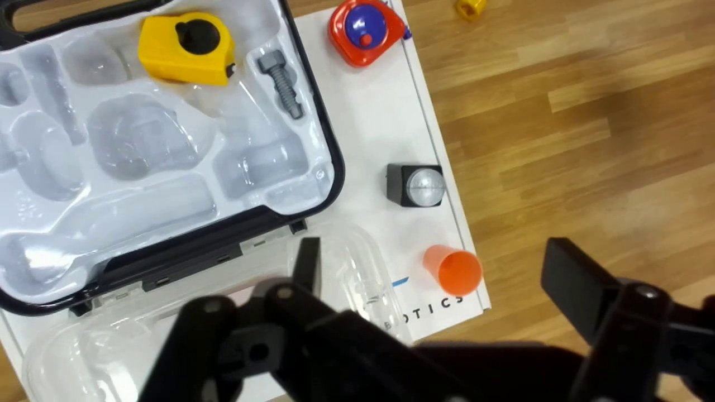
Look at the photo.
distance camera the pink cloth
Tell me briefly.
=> The camera can't see the pink cloth from here.
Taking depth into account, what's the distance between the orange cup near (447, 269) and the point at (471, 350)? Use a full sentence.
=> The distance of the orange cup near (447, 269) from the point at (471, 350) is about 0.264 meters.
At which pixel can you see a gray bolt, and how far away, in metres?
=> (281, 83), 0.312 meters
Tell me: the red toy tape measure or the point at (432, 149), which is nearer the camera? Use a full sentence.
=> Of the red toy tape measure and the point at (432, 149), the one in front from the camera's view is the red toy tape measure.
